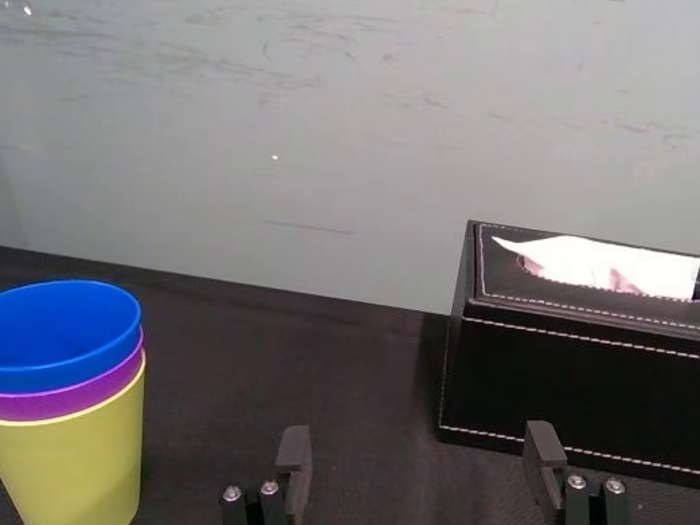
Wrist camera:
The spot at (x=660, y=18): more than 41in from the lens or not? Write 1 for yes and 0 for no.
0
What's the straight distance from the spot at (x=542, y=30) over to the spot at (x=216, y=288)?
about 17.1in
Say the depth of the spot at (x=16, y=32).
about 27.3in
